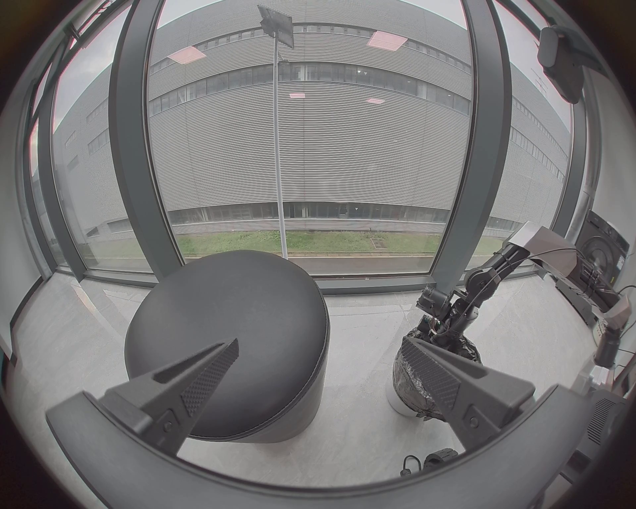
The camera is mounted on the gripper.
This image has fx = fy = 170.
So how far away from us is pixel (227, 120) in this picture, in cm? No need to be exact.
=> Approximately 46 cm.
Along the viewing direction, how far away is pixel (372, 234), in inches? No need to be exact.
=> Its depth is about 30 in.
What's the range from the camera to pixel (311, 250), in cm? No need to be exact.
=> Depth: 78 cm.
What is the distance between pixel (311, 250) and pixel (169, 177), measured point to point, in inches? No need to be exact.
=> It's about 28 in.
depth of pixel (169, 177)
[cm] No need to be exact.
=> It's about 54 cm away.
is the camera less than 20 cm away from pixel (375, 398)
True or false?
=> false
